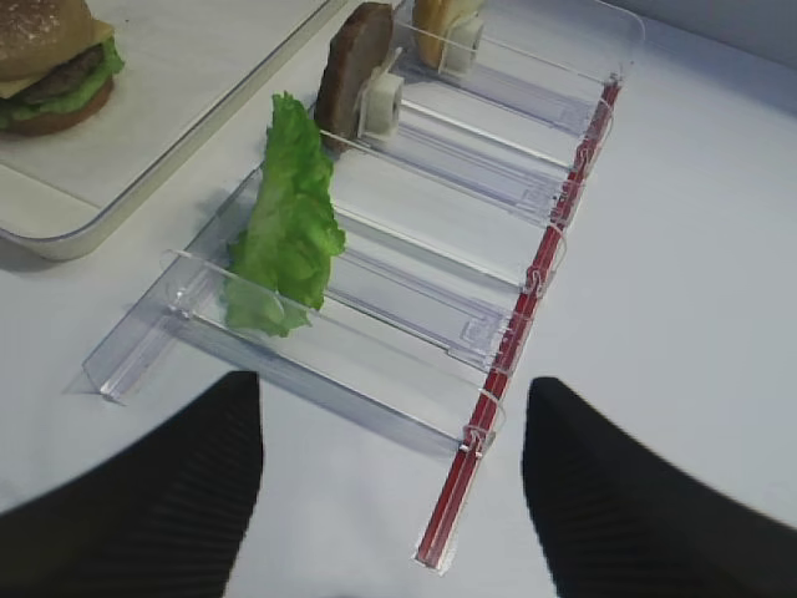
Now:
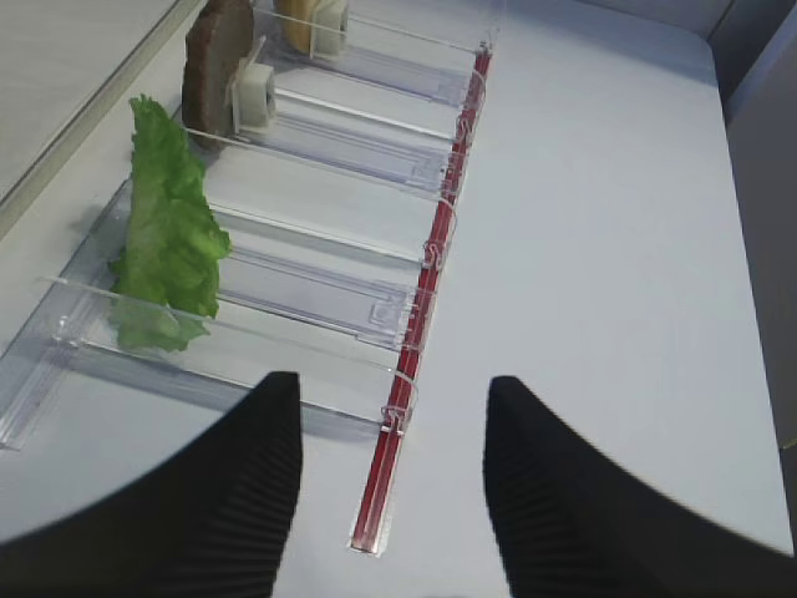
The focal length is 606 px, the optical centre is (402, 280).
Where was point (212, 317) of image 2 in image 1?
[316, 309]
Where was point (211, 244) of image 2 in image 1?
[327, 241]
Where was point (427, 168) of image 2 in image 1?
[539, 194]
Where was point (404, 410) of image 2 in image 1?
[485, 432]
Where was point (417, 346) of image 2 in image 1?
[507, 371]
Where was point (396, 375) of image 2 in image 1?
[483, 395]
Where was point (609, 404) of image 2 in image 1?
[704, 466]
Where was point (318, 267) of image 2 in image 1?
[418, 276]
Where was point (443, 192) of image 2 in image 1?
[553, 219]
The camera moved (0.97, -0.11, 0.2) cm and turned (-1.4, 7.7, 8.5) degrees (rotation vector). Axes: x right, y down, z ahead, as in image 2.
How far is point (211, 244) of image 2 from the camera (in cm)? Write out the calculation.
In image 1: (327, 241)
Lens distortion: small
With the camera's turn undone = (327, 241) rotated by (1.4, -7.7, -8.5) degrees = (236, 243)
Shift in x = 236 - 211 = 25 px
Pixels from centre = 236 - 402 = -166 px
Depth = (focal length * move right - pixels from centre * move ahead) / shift = (606 * 0.97 - (-166) * 0.2) / 25 = (587.82 - (-33.2)) / 25 = 621.02 / 25 = 24.8 cm
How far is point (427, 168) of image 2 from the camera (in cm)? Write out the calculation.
In image 1: (539, 194)
Lens distortion: small
With the camera's turn undone = (539, 194) rotated by (1.4, -7.7, -8.5) degrees = (441, 168)
Shift in x = 441 - 427 = 14 px
Pixels from centre = 441 - 402 = 39 px
Depth = (focal length * move right - pixels from centre * move ahead) / shift = (606 * 0.97 - 39 * 0.2) / 14 = (587.82 - 7.8) / 14 = 580.02 / 14 = 41.4 cm
